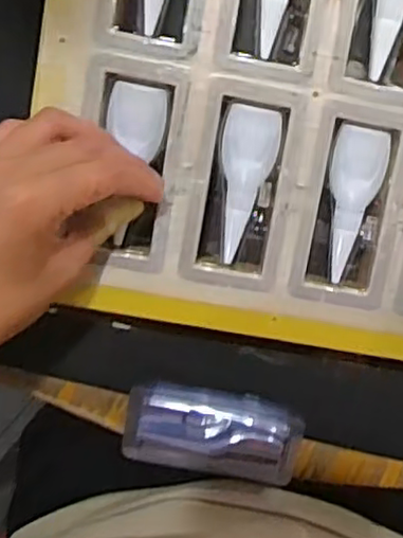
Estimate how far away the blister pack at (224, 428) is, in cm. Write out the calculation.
Edge pixels: (126, 415), (297, 446)
Physical size: about 10.7 cm
Apparent size = sqrt((297 - 126)^2 + (446 - 415)^2) = 174 px
Focal length: about 710 px
Distance from the camera = focal length * physical size / apparent size = 710 * 10.7 / 174 = 43.7 cm
